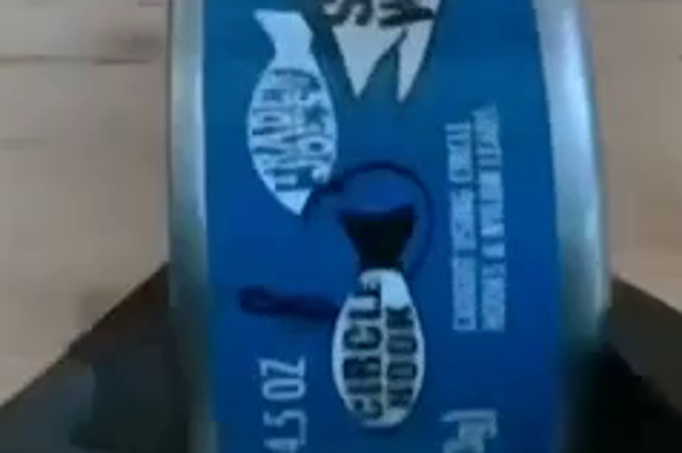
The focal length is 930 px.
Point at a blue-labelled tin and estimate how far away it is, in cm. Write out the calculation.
Position in the image: (385, 156)
Endpoints: (174, 210), (601, 199)
Apparent size = √((601 - 174)² + (210 - 199)²) = 427 px
True size ≈ 3.5 cm
Distance from the camera = focal length × true size / apparent size = 930 × 3.5 / 427 = 7.6 cm
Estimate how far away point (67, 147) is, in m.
0.159
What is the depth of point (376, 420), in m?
0.075
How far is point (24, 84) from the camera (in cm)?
15.7
